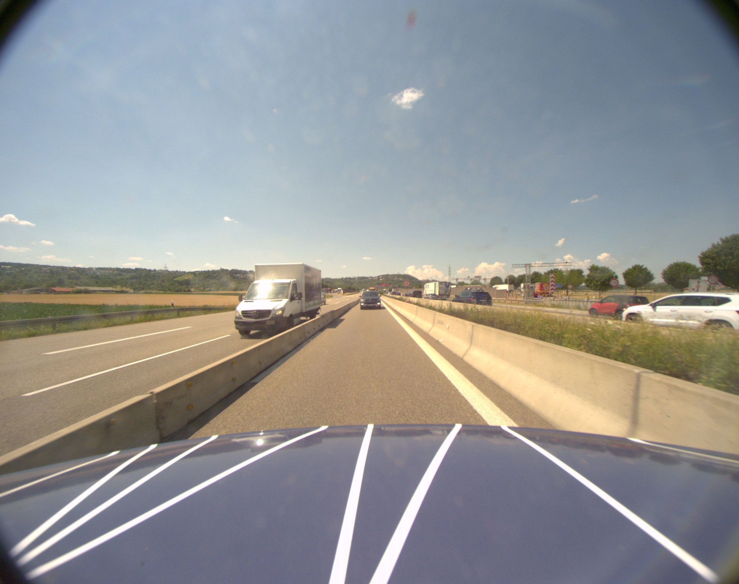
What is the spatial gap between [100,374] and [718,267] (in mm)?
68177

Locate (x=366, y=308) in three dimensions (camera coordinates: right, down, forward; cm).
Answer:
(-45, 135, 2668)

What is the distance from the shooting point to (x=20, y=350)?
356 inches

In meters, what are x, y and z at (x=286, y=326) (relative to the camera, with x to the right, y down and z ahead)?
(-3.21, 1.22, 9.92)

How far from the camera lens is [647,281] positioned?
256 ft

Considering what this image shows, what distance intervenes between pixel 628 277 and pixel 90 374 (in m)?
113

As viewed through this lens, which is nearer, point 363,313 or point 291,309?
point 291,309

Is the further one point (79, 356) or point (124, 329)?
point (124, 329)

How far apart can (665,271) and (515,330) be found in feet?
322

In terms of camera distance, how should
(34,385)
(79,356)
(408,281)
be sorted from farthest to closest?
(408,281) → (79,356) → (34,385)

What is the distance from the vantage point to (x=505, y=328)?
6582 millimetres

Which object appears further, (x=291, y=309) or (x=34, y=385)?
(x=291, y=309)

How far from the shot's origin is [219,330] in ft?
43.0

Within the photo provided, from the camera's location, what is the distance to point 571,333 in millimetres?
4827

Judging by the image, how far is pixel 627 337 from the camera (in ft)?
13.4

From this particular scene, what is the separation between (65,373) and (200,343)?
3.54 m

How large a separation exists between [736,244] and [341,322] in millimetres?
60881

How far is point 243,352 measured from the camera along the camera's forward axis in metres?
7.82

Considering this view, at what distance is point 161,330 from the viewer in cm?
1333

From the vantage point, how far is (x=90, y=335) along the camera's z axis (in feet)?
40.1

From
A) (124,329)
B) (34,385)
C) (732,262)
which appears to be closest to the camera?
(34,385)

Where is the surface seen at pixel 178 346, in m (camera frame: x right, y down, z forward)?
(-6.66, 1.78, 8.95)

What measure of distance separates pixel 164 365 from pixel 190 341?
3.83 meters
